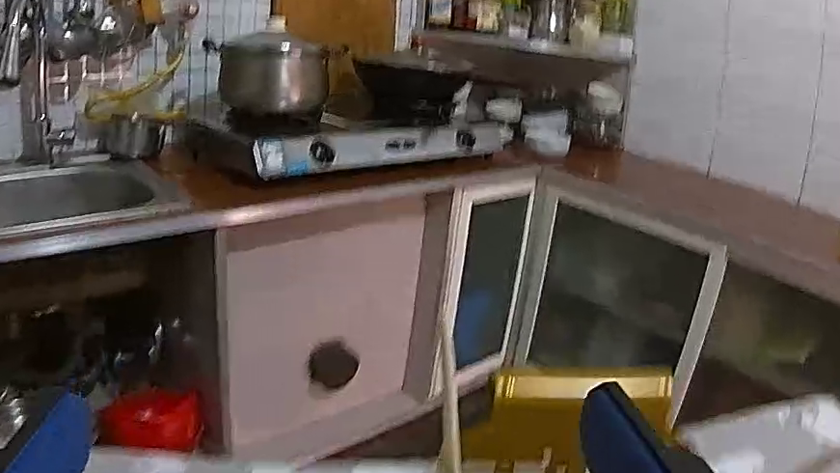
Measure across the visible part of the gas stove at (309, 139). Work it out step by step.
Real size ≈ 80.1 cm
Edge pixels: (184, 136), (504, 144)
Size in the image = sqrt((504 - 184)^2 + (144 - 136)^2) = 320 px
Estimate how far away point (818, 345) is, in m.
0.967
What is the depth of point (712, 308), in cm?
115.9
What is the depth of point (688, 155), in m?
1.674
